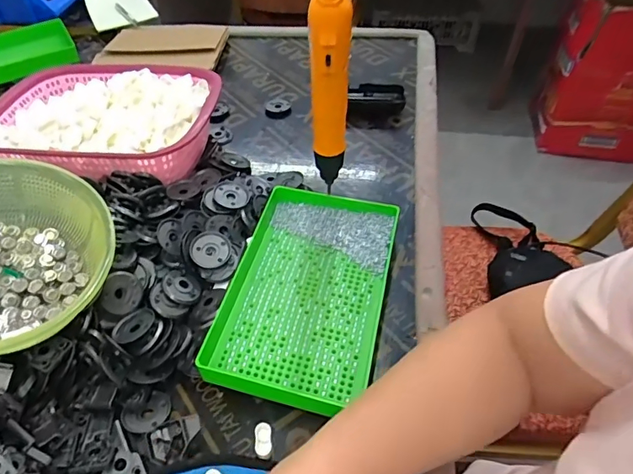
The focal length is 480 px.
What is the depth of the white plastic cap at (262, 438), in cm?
40.4
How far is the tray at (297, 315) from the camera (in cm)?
48.9
